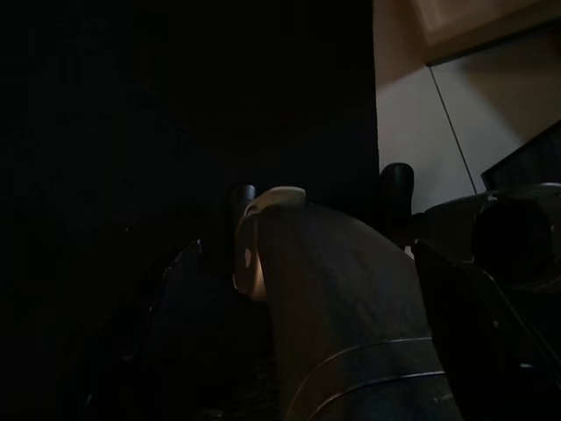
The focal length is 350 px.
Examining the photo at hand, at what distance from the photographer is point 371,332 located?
0.121 m

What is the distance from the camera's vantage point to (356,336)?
12.0cm

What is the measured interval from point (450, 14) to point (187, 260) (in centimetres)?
58.6

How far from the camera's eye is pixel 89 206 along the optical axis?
1.793ft

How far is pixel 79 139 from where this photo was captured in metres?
0.528

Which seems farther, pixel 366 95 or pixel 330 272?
pixel 366 95

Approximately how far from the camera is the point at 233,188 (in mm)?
586

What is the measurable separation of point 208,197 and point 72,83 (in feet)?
0.860

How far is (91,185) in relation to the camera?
542 millimetres

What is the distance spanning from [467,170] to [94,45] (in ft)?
2.203

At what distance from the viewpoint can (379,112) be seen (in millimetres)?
622

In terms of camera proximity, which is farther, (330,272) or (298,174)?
(298,174)

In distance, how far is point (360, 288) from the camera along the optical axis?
139mm

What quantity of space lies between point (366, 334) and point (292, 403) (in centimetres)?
3.4

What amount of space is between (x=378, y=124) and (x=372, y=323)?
55.6 centimetres

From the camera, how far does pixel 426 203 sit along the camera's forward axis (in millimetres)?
659

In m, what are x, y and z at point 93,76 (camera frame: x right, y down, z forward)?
(-0.285, -0.204, 0.517)

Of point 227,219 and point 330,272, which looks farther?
point 227,219

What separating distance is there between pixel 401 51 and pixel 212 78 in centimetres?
33.2

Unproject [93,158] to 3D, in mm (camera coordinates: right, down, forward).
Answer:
(-295, -84, 536)

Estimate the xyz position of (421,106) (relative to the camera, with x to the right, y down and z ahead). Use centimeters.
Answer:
(24.8, -19.2, 63.0)
